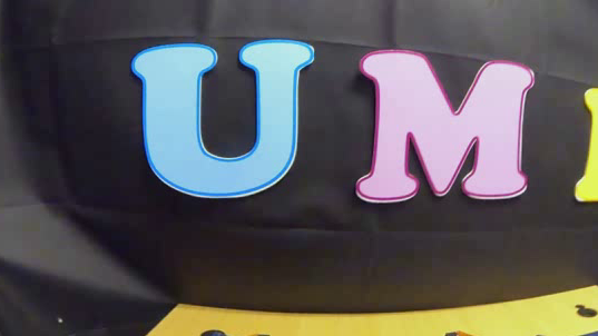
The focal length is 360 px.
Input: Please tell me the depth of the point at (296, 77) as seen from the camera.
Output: around 0.632 m
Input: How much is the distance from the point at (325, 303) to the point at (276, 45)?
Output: around 0.601 m
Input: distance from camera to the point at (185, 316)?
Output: around 0.731 m
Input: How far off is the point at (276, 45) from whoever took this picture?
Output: around 0.622 m
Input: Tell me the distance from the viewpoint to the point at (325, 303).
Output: around 0.716 m
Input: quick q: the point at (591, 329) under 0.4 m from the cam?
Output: no
